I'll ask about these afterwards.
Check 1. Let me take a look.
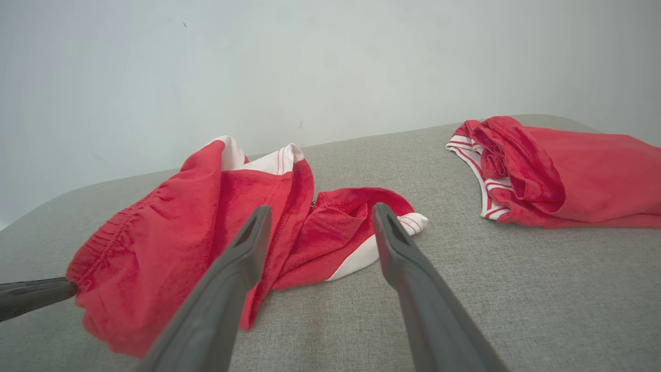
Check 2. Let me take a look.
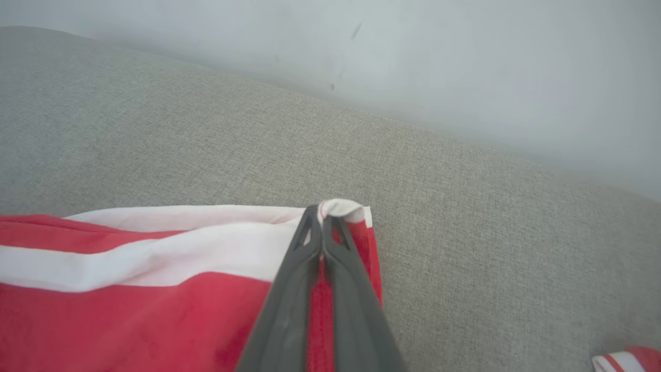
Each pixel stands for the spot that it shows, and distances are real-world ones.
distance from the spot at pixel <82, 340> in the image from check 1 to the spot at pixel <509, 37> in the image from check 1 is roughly 77.9 cm
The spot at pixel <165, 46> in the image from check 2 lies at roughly 43.6 cm from the camera.
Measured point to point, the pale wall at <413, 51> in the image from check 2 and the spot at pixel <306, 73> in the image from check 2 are 16.2 cm apart.
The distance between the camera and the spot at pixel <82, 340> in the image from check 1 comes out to 19.3 cm.
